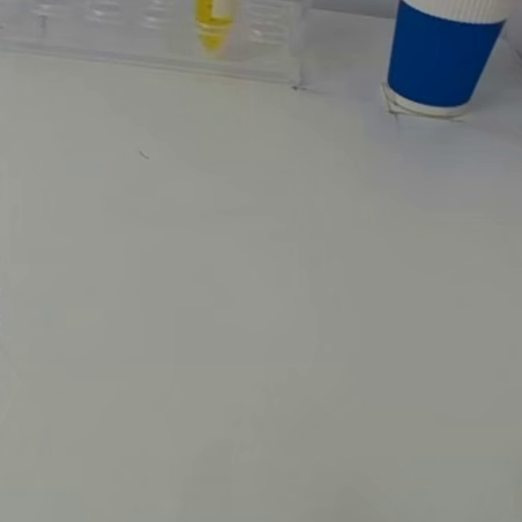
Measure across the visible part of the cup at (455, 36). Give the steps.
Real span ≈ 6.4 cm
Edges: (395, 24), (493, 45)
Span in pixels = √((493 - 395)² + (45 - 24)²) = 100 px
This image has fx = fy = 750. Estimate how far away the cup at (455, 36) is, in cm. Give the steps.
Distance from the camera = focal length · real span / span in pixels = 750 · 6.4 / 100 = 48.0 cm
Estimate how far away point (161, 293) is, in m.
0.34
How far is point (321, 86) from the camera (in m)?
0.53
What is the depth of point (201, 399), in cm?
28.9
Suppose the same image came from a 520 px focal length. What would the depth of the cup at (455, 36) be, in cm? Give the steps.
Distance from the camera = focal length · real span / span in pixels = 520 · 6.4 / 100 = 33.3 cm
